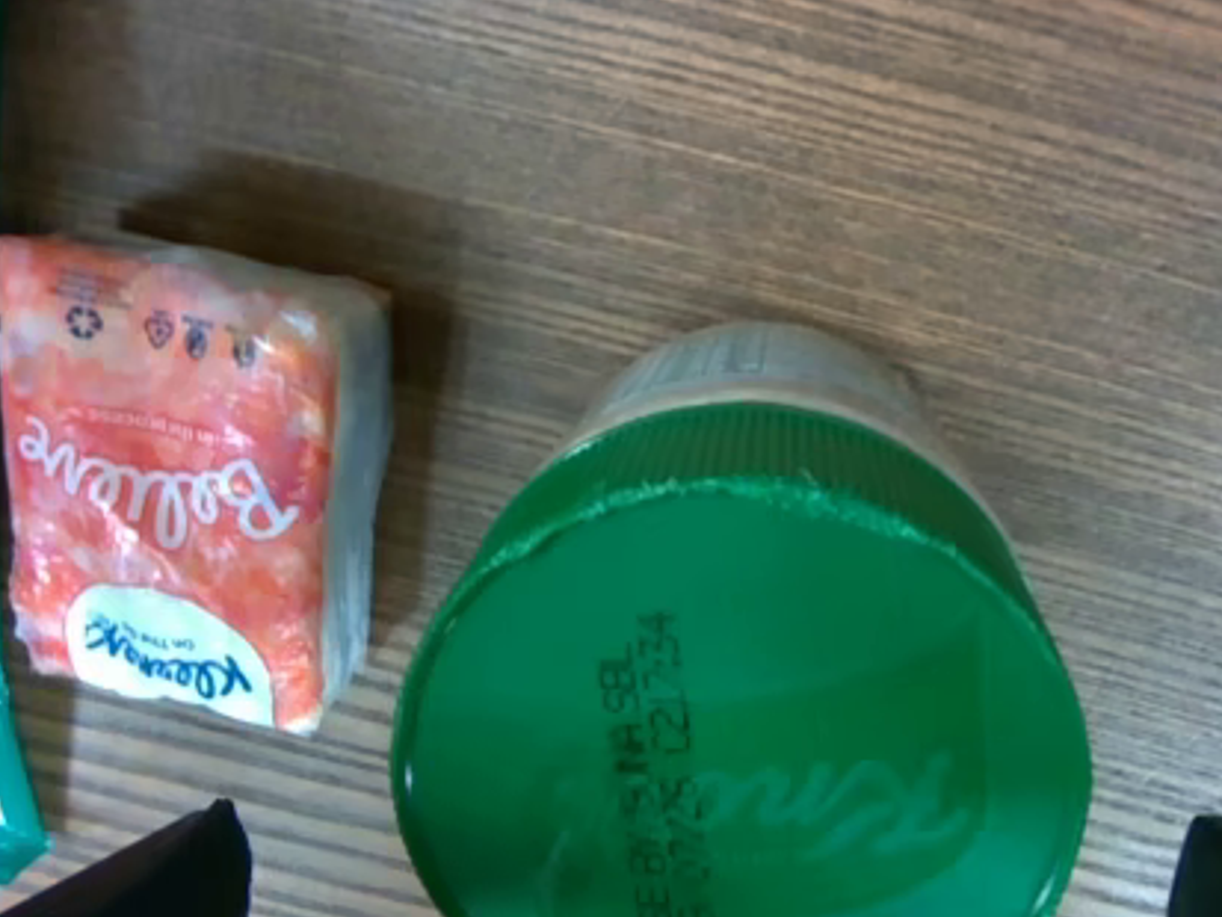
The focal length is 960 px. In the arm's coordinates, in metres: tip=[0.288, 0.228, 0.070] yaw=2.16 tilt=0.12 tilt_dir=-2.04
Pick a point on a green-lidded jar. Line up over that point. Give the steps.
Green-lidded jar: pixel (741, 773)
Spot straight below the gripper: (707, 861)
Error right in the image ≈ 0.003 m
Error up in the image ≈ 0.012 m
Image right, in the arm's axes = (cos(yaw), sin(yaw)) = (cos(2.16), sin(2.16)) = (-0.556, 0.831)
Image up, in the arm's axes = (-sin(yaw), cos(yaw)) = (-0.831, -0.556)
Move = error right * image right + error up * image up = 0.003 * (-0.556, 0.831) + 0.012 * (-0.831, -0.556) = (-0.012, -0.004) m
Goal = tip + move = (0.288, 0.228) + (-0.012, -0.004) = (0.276, 0.224) m
Length of the move = sqrt((-0.012)^2 + (-0.004)^2) = 0.013 m
Lined up already (within 0.02 m)? 0.013 < 0.02, so yes
